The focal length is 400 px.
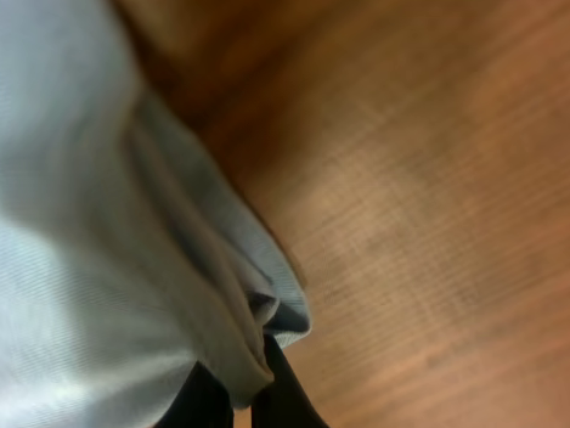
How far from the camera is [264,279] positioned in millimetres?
101

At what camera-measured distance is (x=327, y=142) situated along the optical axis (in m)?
0.08

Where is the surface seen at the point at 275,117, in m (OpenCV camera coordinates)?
(-0.002, -0.019, 0.080)

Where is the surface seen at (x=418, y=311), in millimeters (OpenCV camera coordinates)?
(36, 27, 112)

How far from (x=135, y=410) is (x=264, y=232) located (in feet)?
0.25

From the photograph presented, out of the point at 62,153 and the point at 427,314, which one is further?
the point at 427,314

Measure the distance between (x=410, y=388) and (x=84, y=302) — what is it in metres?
0.10

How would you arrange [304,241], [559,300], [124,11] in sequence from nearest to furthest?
[124,11]
[304,241]
[559,300]

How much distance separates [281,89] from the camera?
7.7 centimetres

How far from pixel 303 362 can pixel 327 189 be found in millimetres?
57

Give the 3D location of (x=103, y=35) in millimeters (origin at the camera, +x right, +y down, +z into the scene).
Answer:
(-35, -35, 73)

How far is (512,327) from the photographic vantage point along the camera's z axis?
0.394 ft

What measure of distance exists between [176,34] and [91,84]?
22mm

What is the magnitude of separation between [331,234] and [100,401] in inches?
3.55

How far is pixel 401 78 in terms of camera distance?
7.9 cm

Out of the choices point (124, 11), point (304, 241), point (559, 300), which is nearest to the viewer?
point (124, 11)

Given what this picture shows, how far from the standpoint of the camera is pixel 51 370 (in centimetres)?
11.1

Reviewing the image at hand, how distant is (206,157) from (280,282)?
0.04 metres

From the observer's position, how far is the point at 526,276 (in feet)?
0.36

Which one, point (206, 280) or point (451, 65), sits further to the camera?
point (206, 280)

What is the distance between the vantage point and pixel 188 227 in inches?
3.69

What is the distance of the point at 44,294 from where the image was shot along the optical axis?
101 millimetres
